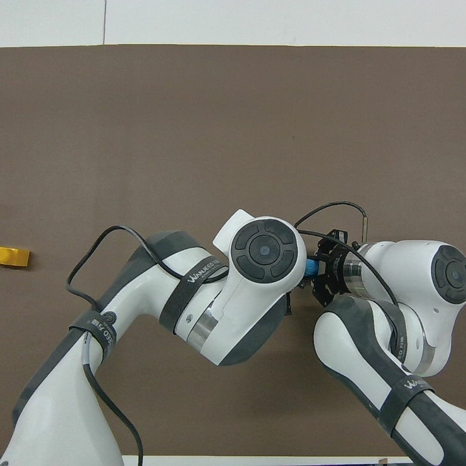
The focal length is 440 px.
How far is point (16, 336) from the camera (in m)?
0.838
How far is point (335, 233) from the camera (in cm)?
75.3
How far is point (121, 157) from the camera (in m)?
0.876
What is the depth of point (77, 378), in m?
0.394
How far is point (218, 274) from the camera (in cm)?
49.4
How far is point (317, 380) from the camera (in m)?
0.828
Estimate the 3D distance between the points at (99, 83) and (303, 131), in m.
0.419
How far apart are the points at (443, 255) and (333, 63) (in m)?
0.533
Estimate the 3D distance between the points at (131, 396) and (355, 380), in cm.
51.0
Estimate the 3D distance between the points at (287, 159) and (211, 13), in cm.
34.4
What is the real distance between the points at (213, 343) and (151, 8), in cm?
75.5
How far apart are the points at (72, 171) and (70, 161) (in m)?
0.021
